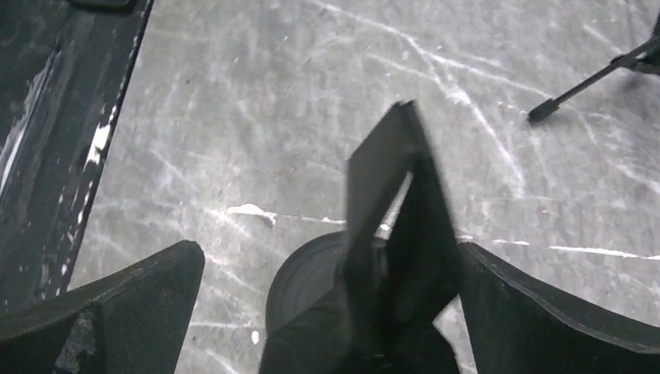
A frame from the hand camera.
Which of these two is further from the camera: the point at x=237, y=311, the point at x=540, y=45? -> the point at x=540, y=45
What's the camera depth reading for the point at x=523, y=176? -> approximately 325mm
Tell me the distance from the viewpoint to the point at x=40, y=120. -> approximately 343mm
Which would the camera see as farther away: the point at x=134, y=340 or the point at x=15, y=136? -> the point at x=15, y=136
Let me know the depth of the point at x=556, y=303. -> approximately 88mm
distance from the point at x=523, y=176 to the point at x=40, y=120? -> approximately 369mm
